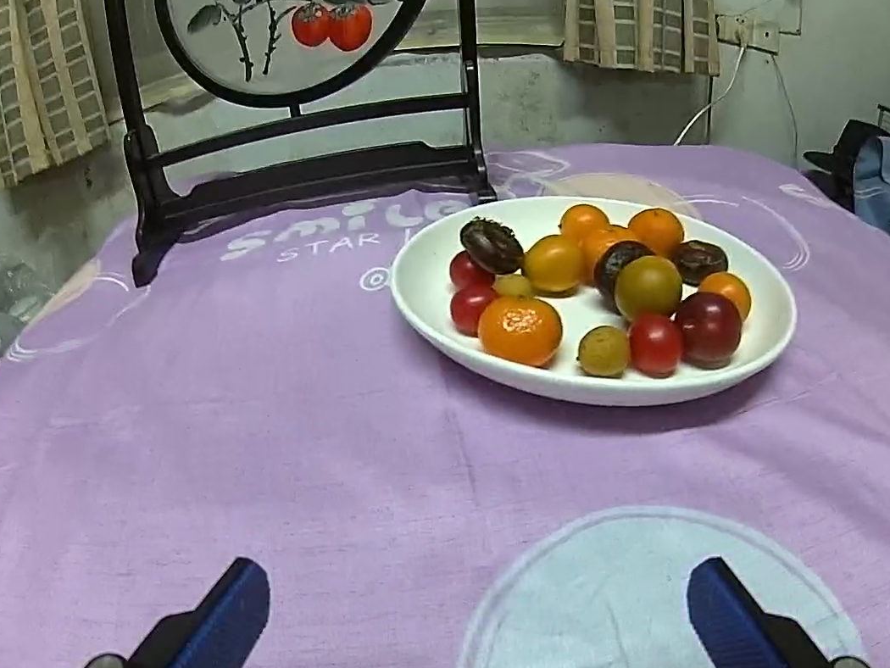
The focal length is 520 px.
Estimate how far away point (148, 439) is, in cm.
24.2
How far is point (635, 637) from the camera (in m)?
0.165
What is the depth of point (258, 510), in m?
0.210
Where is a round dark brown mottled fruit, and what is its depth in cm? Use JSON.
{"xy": [487, 240], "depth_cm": 29.1}
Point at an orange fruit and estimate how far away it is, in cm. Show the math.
Position in the image: (520, 331)
Opposite edges: (480, 319), (561, 338)
Apparent size = sqrt((561 - 480)^2 + (338 - 319)^2) = 83 px
Actual size: about 4.1 cm
Distance = focal length * actual size / apparent size = 520 * 4.1 / 83 = 25.7 cm
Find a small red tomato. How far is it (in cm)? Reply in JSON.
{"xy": [657, 342], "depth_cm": 24.7}
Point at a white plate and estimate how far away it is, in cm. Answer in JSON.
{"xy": [422, 289], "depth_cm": 31.0}
